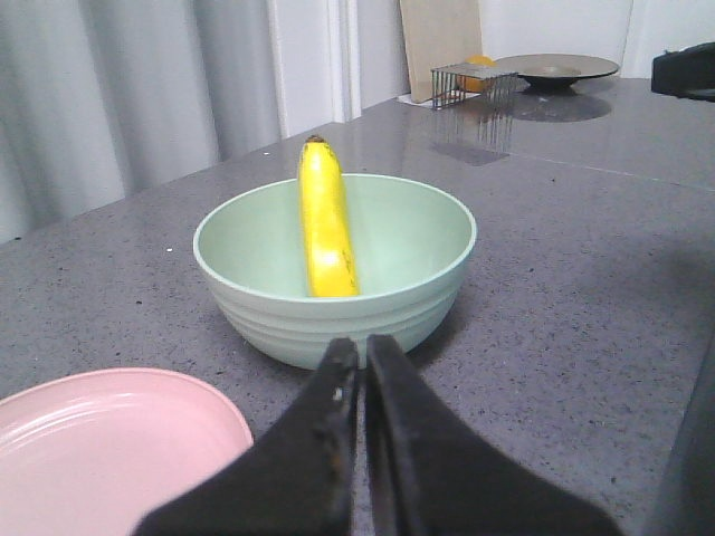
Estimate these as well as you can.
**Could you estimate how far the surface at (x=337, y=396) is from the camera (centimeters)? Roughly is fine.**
9 centimetres

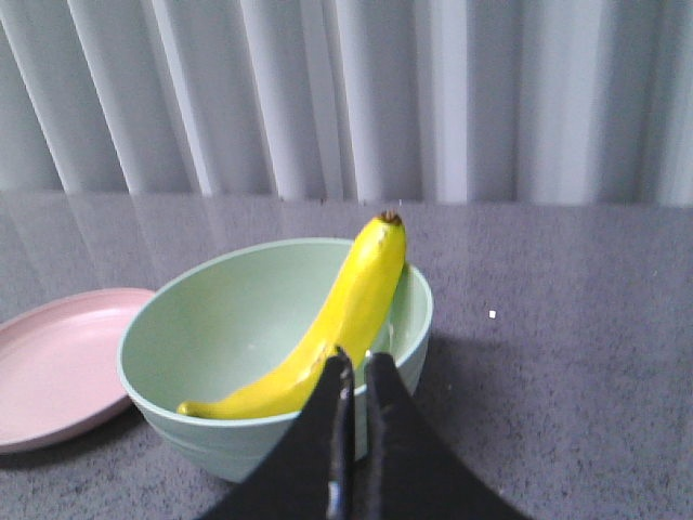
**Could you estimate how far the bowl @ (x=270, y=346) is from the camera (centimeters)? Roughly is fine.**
43 centimetres

